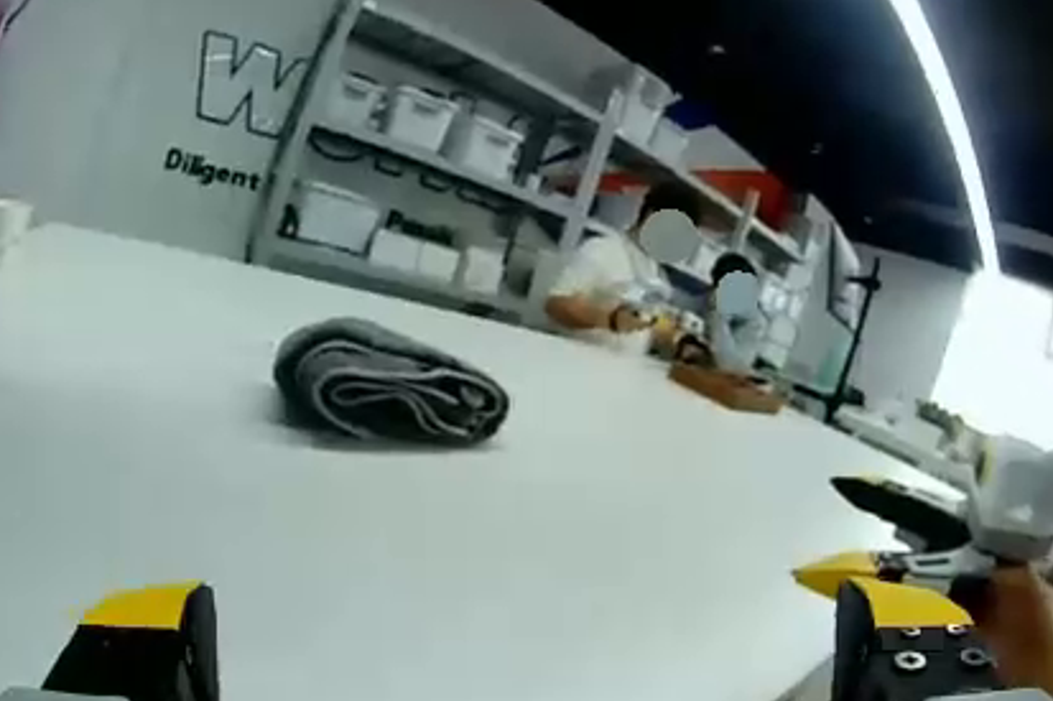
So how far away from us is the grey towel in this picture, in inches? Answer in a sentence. The depth at the grey towel is 17.0 inches.
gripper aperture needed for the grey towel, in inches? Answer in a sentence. For the grey towel, the width is 3.7 inches.
